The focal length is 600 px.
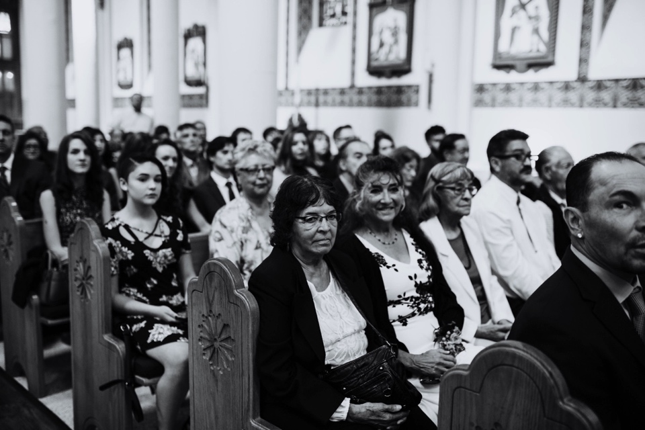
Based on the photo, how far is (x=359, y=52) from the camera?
12.1 m

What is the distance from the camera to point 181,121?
15820 millimetres

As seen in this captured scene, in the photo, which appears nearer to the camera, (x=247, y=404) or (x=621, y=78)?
(x=247, y=404)

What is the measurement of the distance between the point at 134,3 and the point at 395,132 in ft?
33.2

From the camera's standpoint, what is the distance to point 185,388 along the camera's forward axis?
2904 mm

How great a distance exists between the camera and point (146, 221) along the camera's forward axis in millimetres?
3336

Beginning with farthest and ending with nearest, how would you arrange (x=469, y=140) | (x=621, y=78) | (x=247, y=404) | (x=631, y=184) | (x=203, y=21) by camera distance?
(x=203, y=21), (x=469, y=140), (x=621, y=78), (x=247, y=404), (x=631, y=184)

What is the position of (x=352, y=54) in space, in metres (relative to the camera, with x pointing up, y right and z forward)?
(3.29, 0.61, 12.23)

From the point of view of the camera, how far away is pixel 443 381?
5.20ft

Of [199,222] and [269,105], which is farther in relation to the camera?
[269,105]

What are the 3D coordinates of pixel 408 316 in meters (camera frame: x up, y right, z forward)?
(-0.49, 0.42, 2.91)

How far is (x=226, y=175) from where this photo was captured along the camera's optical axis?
5.18 metres

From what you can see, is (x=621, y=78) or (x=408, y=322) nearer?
(x=408, y=322)

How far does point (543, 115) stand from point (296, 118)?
16.7 ft

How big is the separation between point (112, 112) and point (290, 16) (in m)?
8.42

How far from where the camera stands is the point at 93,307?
10.0 ft

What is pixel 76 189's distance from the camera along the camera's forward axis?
13.8 feet

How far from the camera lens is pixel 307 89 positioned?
1333 cm

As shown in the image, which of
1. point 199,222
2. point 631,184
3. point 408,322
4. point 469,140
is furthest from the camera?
point 469,140

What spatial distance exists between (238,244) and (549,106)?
693 centimetres

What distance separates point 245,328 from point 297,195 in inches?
22.2

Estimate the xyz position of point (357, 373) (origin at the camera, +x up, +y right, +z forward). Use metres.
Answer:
(-0.59, 0.13, 2.24)

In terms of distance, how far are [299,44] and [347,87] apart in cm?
188
